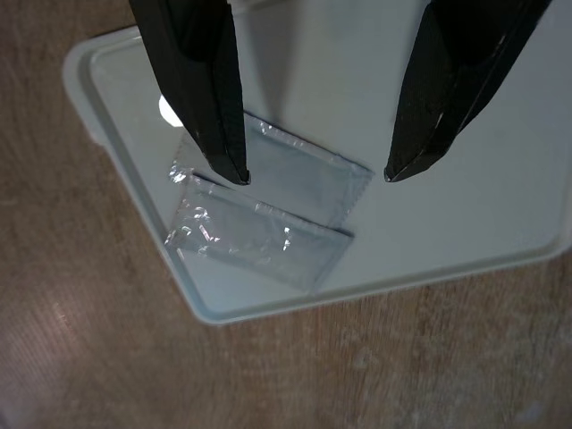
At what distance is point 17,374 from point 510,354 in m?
0.32

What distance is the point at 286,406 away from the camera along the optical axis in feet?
0.83

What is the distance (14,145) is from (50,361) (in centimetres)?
14.0

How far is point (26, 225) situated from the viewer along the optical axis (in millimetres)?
165

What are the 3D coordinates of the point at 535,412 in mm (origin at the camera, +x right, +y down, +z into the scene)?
(197, 151, 276)

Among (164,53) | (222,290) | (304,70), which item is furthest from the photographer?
(222,290)

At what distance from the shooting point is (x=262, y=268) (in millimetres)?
184

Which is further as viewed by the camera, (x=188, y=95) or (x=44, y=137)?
(x=44, y=137)

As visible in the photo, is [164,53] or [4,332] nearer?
[164,53]

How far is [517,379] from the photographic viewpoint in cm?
25.1

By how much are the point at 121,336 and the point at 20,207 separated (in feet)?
0.30

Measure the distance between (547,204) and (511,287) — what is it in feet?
0.18

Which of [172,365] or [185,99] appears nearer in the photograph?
[185,99]

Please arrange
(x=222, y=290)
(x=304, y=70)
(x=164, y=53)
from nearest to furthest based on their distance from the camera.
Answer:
(x=164, y=53) < (x=304, y=70) < (x=222, y=290)

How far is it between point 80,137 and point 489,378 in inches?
11.45

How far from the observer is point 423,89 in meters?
0.08

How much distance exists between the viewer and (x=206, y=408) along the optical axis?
9.88 inches

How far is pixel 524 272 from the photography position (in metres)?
0.19

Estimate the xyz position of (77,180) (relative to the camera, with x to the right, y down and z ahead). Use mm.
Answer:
(-92, -18, 154)

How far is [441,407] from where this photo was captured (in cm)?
26.5

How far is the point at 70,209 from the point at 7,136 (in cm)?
3.8

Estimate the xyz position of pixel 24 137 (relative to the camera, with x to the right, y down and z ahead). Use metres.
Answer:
(-0.108, -0.035, 0.143)

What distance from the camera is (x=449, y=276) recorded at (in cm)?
19.1
